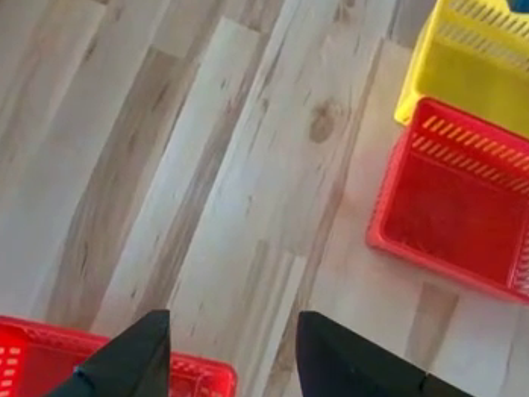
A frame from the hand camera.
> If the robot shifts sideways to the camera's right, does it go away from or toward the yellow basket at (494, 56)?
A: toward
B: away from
A
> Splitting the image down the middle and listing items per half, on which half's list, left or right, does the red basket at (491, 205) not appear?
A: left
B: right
A
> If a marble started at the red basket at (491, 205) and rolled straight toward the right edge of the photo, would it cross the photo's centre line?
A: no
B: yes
A
